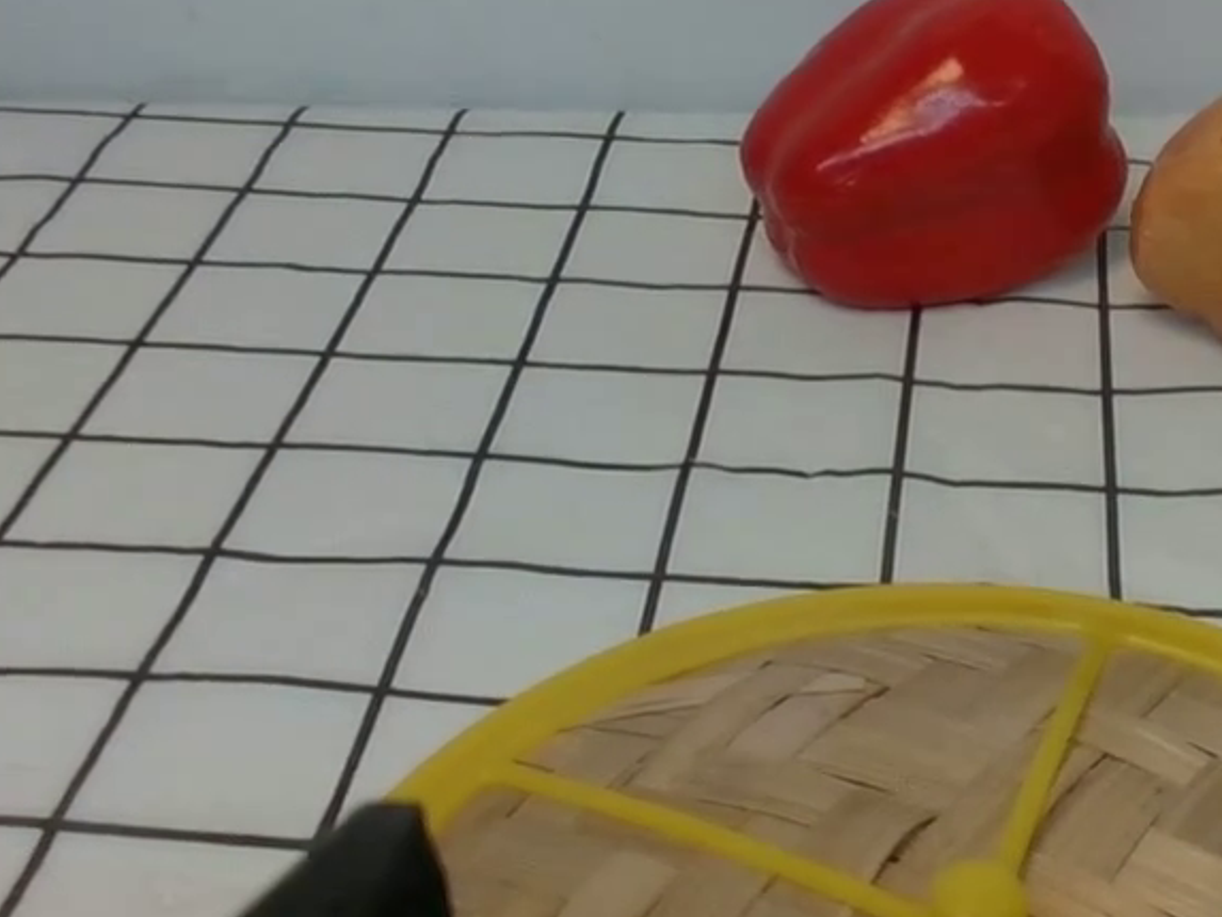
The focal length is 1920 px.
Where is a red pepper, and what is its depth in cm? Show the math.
Position in the image: (937, 139)
Endpoints: (761, 215), (1108, 77)
Size in pixels = sqrt((1108 - 761)**2 + (215 - 77)**2) = 373 px
Physical size ~ 9.0 cm
Distance = focal length * physical size / size in pixels = 1920 * 9.0 / 373 = 46.3 cm
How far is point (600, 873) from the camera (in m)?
0.321
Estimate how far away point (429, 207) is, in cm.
52.8
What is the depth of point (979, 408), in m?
0.447
